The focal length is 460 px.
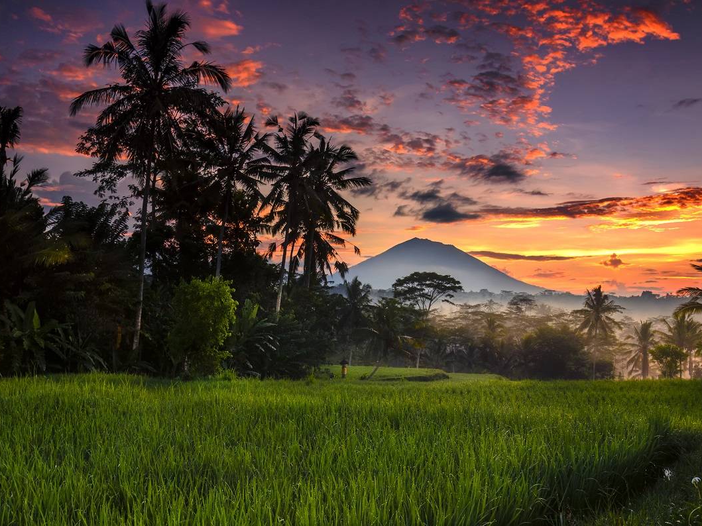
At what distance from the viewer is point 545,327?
2150 inches

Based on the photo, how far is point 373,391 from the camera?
13.1m

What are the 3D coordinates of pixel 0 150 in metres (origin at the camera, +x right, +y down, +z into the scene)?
(-12.57, -4.02, 16.58)

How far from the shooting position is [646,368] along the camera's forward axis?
64.2 metres

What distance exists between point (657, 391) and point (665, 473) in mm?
12746

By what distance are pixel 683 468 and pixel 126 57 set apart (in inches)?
864

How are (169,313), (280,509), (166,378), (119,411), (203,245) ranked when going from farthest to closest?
(203,245), (169,313), (166,378), (119,411), (280,509)

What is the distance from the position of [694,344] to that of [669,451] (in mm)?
71578

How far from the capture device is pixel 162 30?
19.3 m

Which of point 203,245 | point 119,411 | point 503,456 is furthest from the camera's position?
point 203,245

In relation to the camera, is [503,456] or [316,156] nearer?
[503,456]

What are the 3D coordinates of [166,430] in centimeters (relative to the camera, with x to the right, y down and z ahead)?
(-254, 231, 634)

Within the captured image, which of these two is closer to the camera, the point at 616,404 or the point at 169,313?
the point at 616,404

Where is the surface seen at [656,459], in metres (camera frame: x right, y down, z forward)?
(4.59, 2.95, 6.82)

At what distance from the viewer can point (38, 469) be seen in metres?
4.44

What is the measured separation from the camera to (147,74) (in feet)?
63.2

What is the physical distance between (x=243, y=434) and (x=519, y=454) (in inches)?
140

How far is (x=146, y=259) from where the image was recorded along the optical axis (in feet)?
85.6

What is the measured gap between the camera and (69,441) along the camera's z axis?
5829mm

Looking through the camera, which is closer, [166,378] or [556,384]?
[166,378]

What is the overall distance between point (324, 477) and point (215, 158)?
2262 centimetres

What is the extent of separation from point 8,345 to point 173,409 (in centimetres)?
869

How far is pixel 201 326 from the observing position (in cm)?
1482
